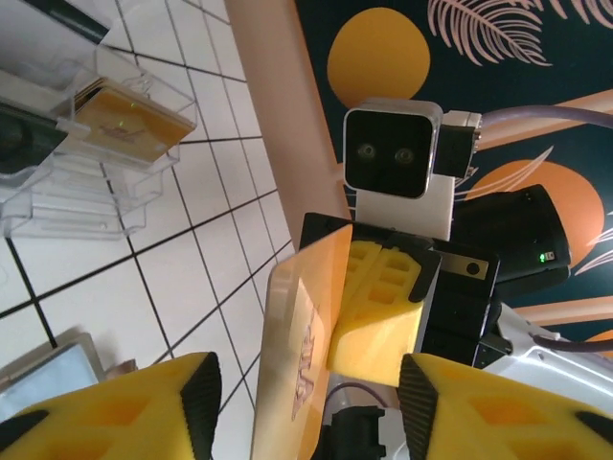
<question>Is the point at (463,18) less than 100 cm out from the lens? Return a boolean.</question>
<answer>True</answer>
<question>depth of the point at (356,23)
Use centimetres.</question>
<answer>66.9 cm or so.</answer>
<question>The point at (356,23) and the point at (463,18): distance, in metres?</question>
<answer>Just about 0.177 m.</answer>
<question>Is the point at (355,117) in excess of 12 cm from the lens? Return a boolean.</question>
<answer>True</answer>
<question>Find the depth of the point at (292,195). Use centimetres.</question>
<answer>Somewhere near 77.0 cm.</answer>
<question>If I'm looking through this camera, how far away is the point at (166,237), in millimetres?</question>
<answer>398 mm, roughly.</answer>
